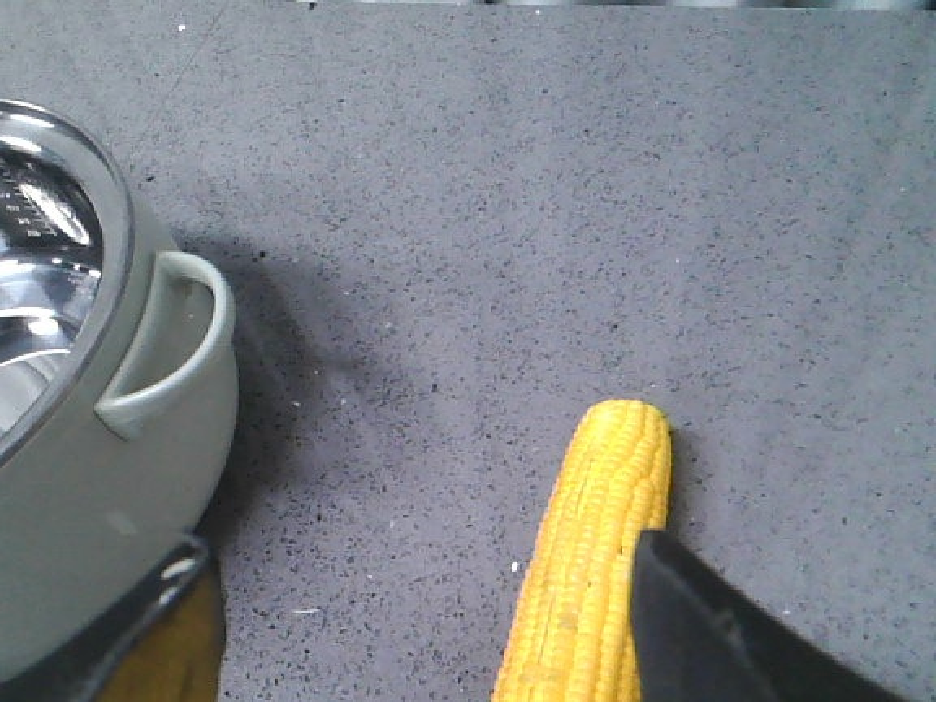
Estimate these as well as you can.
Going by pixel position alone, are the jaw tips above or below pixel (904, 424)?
Below.

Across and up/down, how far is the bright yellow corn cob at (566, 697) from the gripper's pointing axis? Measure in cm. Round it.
5 cm to the right and 13 cm down.

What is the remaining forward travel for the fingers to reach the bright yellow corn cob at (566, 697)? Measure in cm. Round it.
12 cm.

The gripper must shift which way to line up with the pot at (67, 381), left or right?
Left.

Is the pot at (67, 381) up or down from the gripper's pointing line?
Down.

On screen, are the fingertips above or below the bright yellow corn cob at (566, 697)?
Above.

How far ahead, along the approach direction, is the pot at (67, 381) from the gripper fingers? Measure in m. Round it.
0.15 m.

